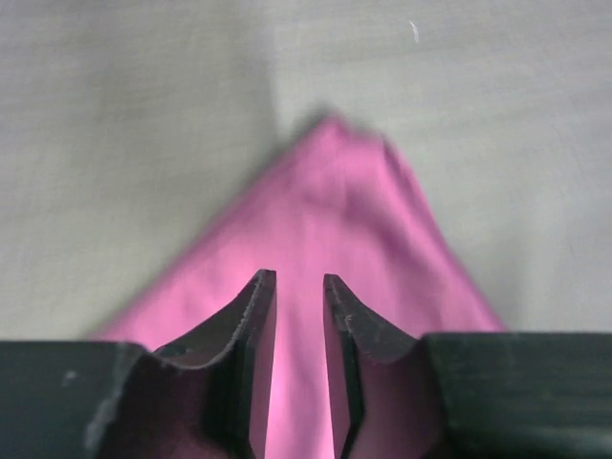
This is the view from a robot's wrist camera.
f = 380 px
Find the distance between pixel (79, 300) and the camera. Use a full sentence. Seen from the camera, pixel (79, 300) lies at a depth of 18.0 cm.
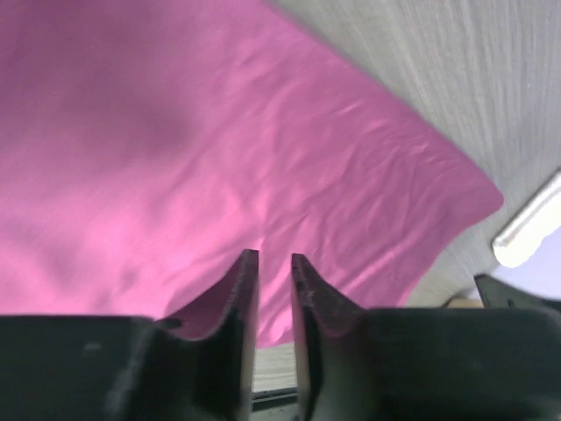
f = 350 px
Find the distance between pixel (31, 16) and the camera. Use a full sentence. Seen from the camera, pixel (31, 16) lies at a depth of 10.6 cm.
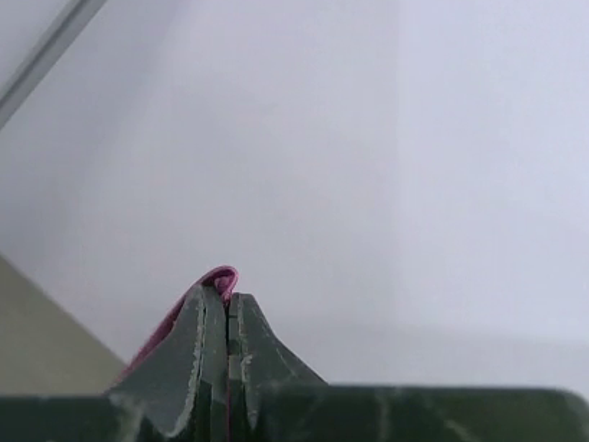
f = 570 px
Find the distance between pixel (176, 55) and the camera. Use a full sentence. Seen from the camera, pixel (176, 55) lies at a depth of 76.7 cm.
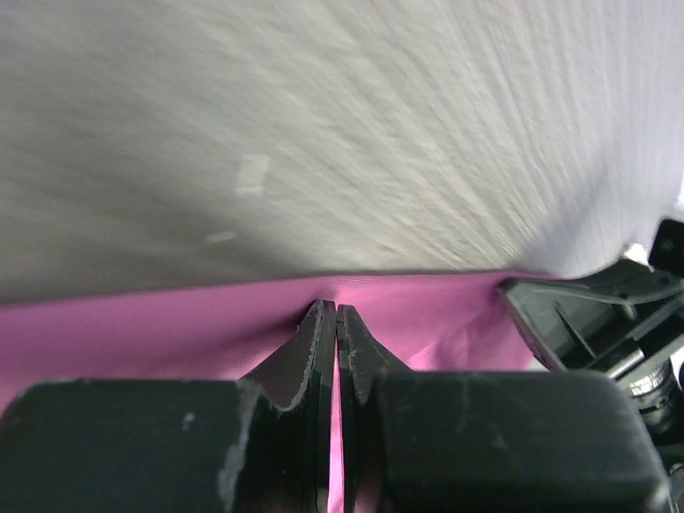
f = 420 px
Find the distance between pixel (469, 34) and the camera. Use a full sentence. Seen from the camera, pixel (469, 34) lies at a depth of 14.8 cm.
